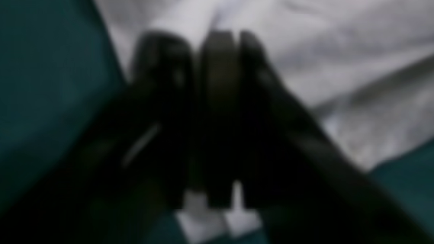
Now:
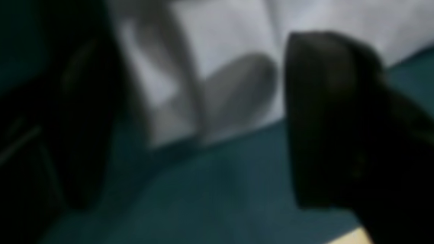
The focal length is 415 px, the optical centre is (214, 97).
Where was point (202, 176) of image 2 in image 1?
out of view
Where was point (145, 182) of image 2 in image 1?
out of view
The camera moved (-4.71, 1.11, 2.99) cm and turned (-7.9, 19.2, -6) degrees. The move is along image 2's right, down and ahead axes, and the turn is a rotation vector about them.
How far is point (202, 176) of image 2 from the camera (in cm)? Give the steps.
Same point in image 1: out of view, so can't triangulate
Depth by eye ≈ 13.9 cm
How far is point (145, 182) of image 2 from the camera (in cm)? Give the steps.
Same point in image 1: out of view, so can't triangulate
Depth by eye ≈ 13.0 cm
